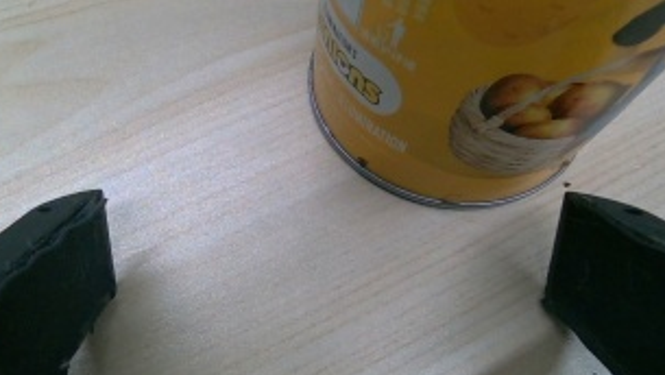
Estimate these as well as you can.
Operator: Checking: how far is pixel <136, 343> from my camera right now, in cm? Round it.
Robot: Roughly 9 cm
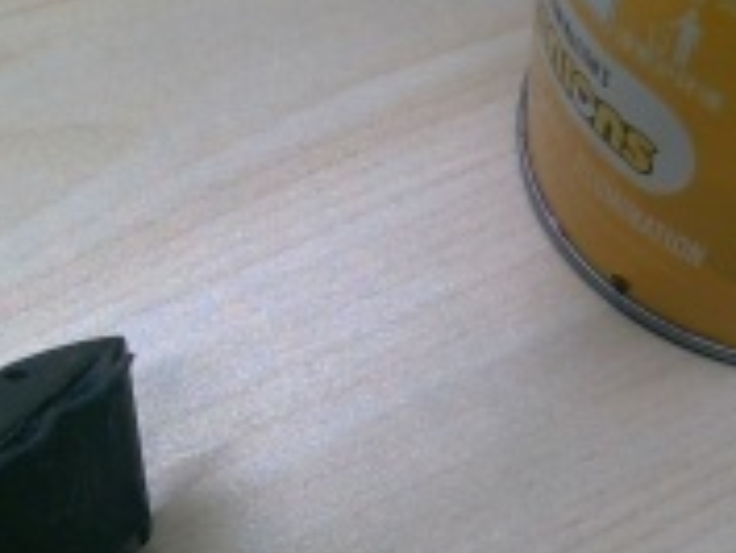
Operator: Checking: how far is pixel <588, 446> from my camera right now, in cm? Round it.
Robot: Roughly 10 cm
